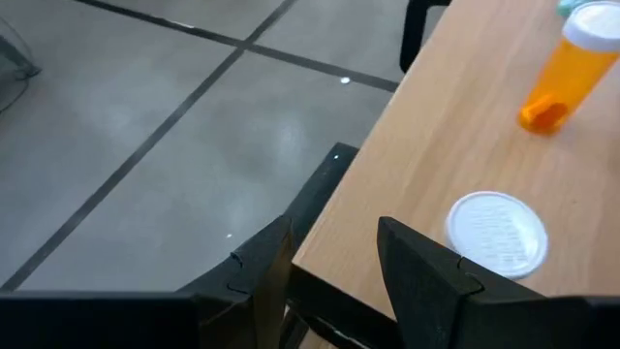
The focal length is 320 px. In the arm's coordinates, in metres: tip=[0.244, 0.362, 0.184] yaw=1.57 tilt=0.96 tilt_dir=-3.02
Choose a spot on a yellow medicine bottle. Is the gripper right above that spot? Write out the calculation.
Yellow medicine bottle: at (586, 52)
Going straight down, the gripper lands at: (351, 273)
Offset right in the image ≈ 0.108 m
Offset up in the image ≈ 0.071 m
Image right, in the arm's axes = (cos(yaw), sin(yaw)) = (cos(1.57), sin(1.57)) = (0.001, 1.000)
Image up, in the arm's axes = (-sin(yaw), cos(yaw)) = (-1.000, 0.001)
Move = offset right * image right + offset up * image up = 0.108 * (0.001, 1.000) + 0.071 * (-1.000, 0.001) = (-0.071, 0.108) m
Goal = tip + move = (0.244, 0.362) + (-0.071, 0.108) = (0.173, 0.470) m
Distance to move = sqrt((-0.071)^2 + 0.108^2) = 0.129 m
Lined up (within 0.02 m)? 0.129 >= 0.02, so no
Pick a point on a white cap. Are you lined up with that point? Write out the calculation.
White cap: at (591, 30)
Going straight down, the gripper lands at: (351, 273)
Offset right in the image ≈ 0.107 m
Offset up in the image ≈ 0.074 m
Image right, in the arm's axes = (cos(yaw), sin(yaw)) = (cos(1.57), sin(1.57)) = (0.001, 1.000)
Image up, in the arm's axes = (-sin(yaw), cos(yaw)) = (-1.000, 0.001)
Move = offset right * image right + offset up * image up = 0.107 * (0.001, 1.000) + 0.074 * (-1.000, 0.001) = (-0.074, 0.107) m
Goal = tip + move = (0.244, 0.362) + (-0.074, 0.107) = (0.170, 0.469) m
Distance to move = sqrt((-0.074)^2 + 0.107^2) = 0.130 m
Lined up (within 0.02 m)? 0.130 >= 0.02, so no
